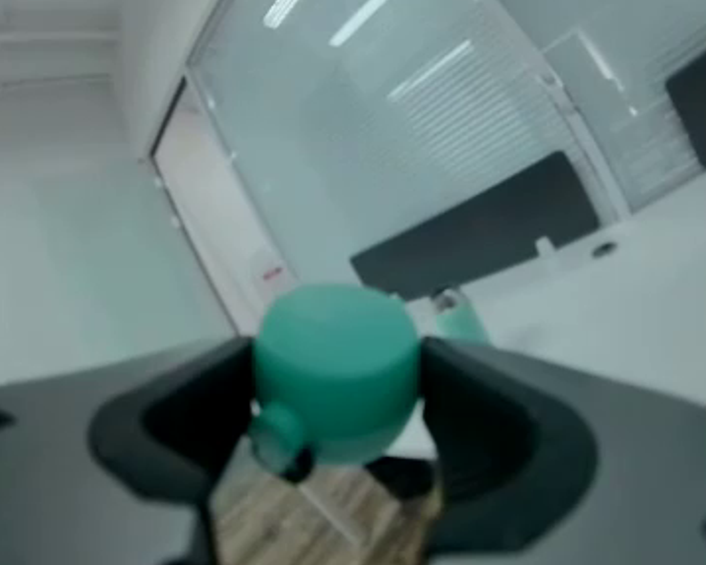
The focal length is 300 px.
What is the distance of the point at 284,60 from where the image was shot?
0.92 metres

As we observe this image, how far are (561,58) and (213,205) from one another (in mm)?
2523

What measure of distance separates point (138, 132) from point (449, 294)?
248.8 cm

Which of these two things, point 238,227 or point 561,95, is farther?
point 238,227

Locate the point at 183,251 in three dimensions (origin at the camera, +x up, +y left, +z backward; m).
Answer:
(0.177, 1.215, -1.951)

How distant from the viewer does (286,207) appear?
1247 mm

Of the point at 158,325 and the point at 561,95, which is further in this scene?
the point at 158,325

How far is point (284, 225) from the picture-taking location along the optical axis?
4.278ft

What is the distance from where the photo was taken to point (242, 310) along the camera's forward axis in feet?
8.05

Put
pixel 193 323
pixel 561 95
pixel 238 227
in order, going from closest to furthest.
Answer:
pixel 561 95 < pixel 193 323 < pixel 238 227

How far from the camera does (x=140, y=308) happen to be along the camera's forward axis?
168.1 cm

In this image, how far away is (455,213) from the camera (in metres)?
0.84

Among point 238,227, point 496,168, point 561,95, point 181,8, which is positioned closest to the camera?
point 561,95

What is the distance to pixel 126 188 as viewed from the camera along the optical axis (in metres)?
1.74

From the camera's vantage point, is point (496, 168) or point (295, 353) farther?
point (496, 168)

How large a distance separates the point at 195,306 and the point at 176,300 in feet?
0.46

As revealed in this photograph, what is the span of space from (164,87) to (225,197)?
108.5cm

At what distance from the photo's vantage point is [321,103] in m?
0.93

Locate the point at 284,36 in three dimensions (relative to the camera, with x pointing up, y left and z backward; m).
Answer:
(0.938, 0.265, -0.864)

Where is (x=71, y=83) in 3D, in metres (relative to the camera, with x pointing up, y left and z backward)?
(1.490, 2.397, -1.478)

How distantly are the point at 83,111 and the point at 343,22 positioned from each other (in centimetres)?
234.6

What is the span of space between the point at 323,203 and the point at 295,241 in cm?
25.5

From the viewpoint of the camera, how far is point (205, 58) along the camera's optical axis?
1123 millimetres
